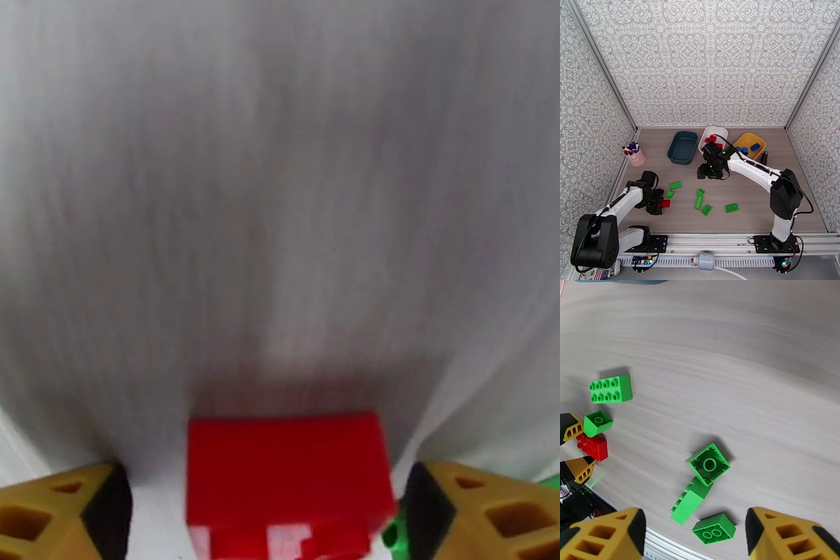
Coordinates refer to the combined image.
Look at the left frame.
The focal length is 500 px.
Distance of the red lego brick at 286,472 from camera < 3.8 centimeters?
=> No.
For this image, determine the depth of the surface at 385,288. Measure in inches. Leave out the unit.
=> 2.5
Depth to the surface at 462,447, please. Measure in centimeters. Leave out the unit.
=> 9.5
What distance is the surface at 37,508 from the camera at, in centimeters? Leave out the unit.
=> 6.7
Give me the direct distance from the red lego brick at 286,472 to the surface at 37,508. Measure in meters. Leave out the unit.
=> 0.042
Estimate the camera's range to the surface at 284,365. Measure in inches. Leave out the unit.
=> 2.8
